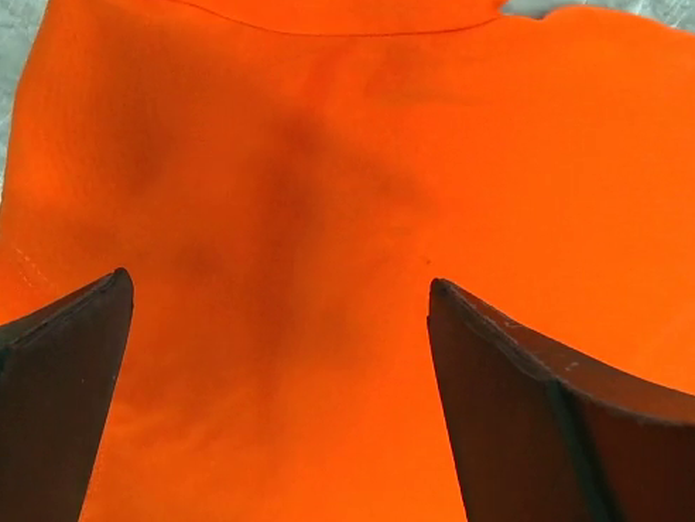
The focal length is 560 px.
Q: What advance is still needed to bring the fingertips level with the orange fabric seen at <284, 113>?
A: Approximately 9.5 centimeters.
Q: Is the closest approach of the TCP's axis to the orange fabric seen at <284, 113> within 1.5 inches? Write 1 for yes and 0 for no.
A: 1
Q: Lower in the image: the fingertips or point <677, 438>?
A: Point <677, 438>.
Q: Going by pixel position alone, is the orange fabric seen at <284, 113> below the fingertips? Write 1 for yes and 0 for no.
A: 0.
